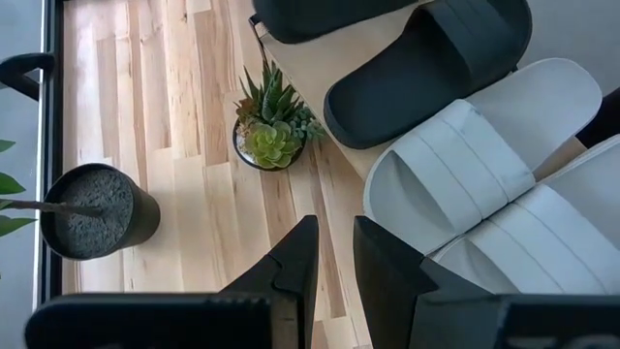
If the image were flipped top to bottom before planning, on which side, right or left, would the black slide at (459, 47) appear?
Answer:
right
Does a rightward nudge carry the black slide toward the centre or away from the centre of the image?
Answer:
away from the centre
